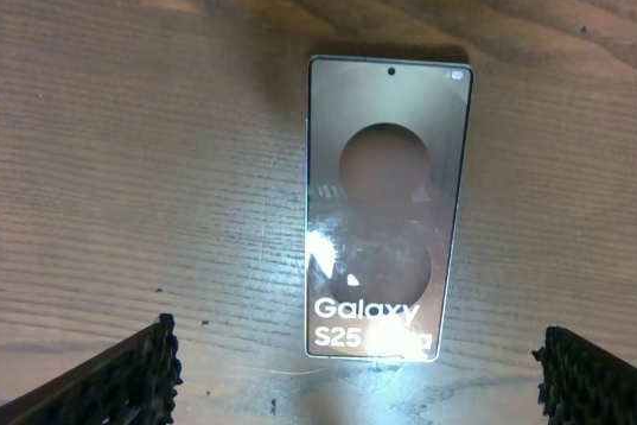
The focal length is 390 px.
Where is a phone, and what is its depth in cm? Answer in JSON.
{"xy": [388, 105], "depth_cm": 18.1}
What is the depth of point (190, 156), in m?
0.192
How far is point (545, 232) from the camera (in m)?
0.216
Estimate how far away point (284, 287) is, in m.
0.217
